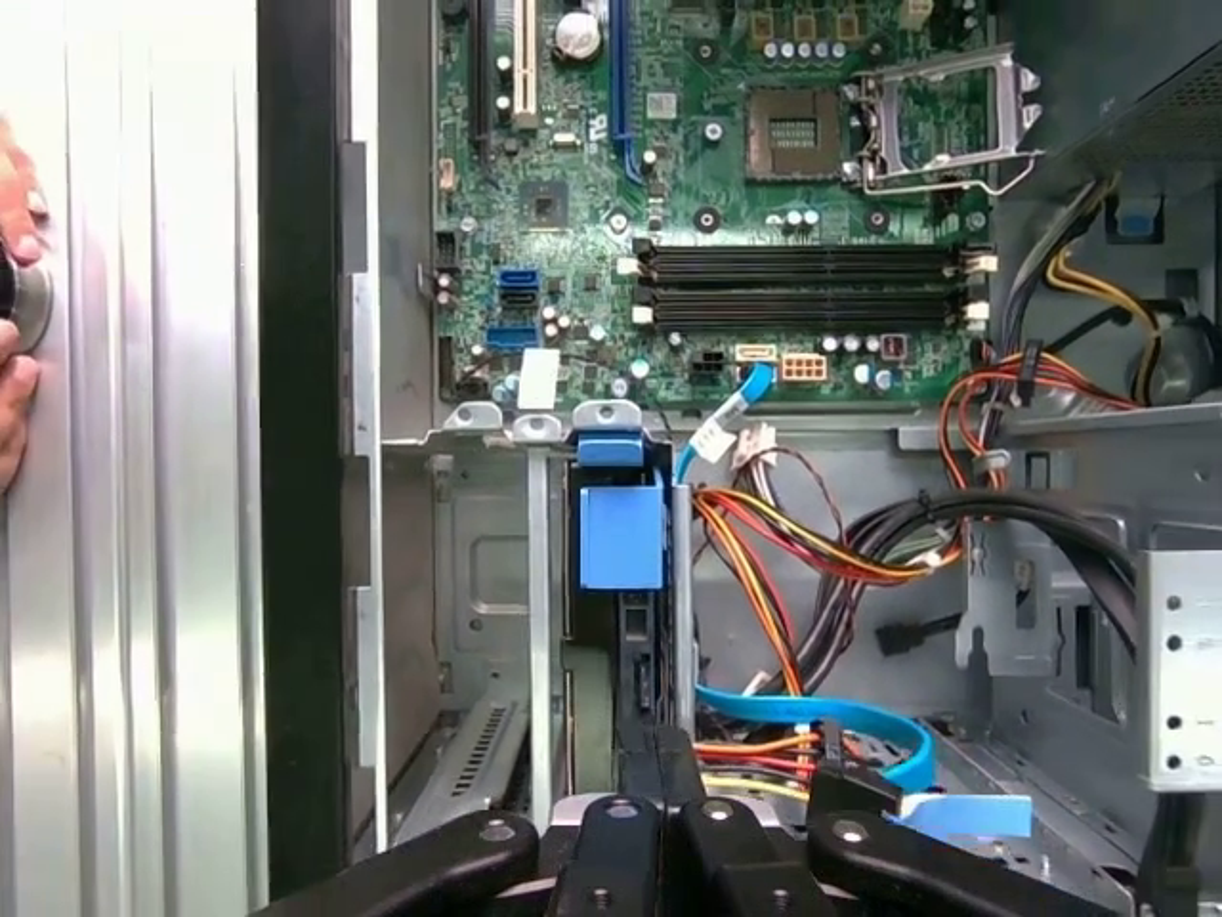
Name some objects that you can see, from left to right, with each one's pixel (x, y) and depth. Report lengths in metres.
- green motherboard: [657, 195], 0.330 m
- black cable bundle: [1104, 566], 0.240 m

